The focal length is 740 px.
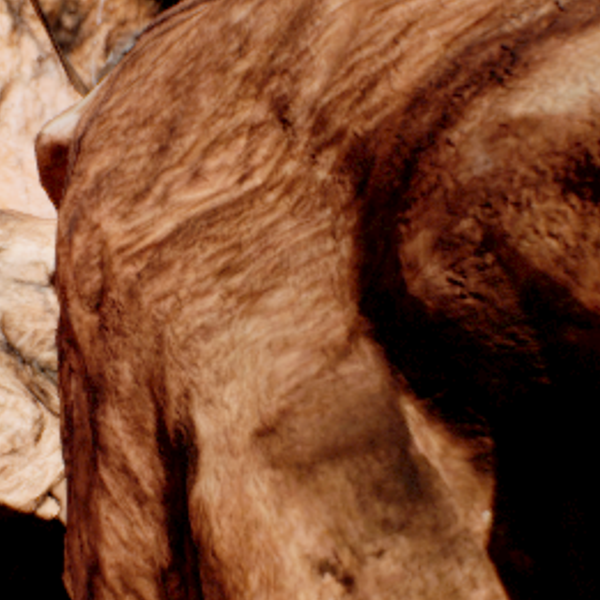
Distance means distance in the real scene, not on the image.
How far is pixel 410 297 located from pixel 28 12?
2175 centimetres

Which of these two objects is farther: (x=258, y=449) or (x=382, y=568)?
(x=258, y=449)

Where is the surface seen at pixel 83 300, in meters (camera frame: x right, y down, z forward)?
(-1.96, 0.01, 6.45)

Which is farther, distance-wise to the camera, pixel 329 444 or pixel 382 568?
pixel 329 444

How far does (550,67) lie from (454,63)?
28.9 inches

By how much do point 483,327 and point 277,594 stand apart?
5.91 feet

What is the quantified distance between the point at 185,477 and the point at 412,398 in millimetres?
1696

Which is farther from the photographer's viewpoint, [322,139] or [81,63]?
[81,63]

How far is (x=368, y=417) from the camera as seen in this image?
4316 mm

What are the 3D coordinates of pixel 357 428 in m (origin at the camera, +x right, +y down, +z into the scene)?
(0.31, 0.75, 4.28)

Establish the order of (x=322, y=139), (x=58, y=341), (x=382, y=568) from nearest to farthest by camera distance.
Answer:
(x=382, y=568), (x=322, y=139), (x=58, y=341)

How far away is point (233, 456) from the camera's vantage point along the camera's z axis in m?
4.53

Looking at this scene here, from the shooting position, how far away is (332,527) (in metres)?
4.02

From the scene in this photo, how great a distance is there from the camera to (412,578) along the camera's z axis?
377 centimetres

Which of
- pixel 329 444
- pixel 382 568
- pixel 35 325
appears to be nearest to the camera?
pixel 382 568

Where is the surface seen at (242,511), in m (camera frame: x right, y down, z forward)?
(-0.36, 1.27, 4.33)

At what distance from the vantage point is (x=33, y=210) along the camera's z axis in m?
20.7

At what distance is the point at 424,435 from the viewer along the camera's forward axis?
4.18 meters

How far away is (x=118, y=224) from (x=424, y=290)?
320 centimetres

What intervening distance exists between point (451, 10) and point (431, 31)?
0.83 ft

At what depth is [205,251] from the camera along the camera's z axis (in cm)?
543

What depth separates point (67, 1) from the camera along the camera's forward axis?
25230 mm

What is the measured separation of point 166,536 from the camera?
18.6ft
